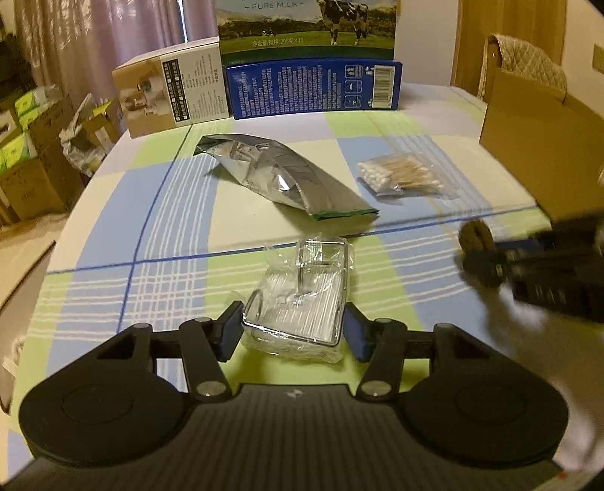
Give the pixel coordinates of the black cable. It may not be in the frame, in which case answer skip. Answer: skip
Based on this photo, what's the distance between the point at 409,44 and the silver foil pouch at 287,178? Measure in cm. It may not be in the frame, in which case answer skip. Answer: 87.8 centimeters
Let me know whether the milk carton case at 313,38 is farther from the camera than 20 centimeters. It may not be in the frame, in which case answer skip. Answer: yes
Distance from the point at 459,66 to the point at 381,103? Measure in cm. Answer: 37.7 centimeters
